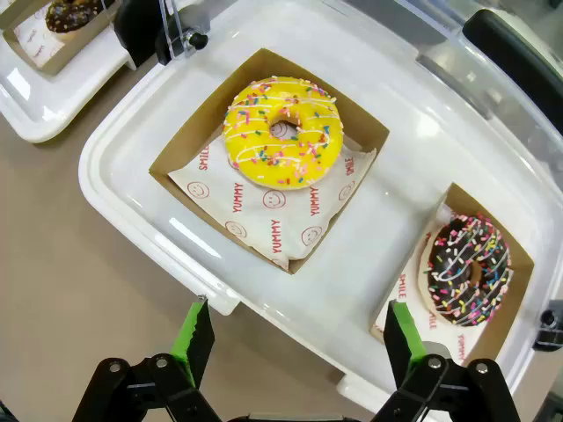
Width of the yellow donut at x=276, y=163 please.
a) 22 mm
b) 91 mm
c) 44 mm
b) 91 mm
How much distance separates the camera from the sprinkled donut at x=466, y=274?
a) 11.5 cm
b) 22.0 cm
b) 22.0 cm
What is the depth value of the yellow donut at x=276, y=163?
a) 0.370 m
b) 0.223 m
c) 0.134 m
b) 0.223 m
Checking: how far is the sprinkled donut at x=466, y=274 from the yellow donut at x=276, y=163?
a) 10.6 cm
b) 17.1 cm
b) 17.1 cm
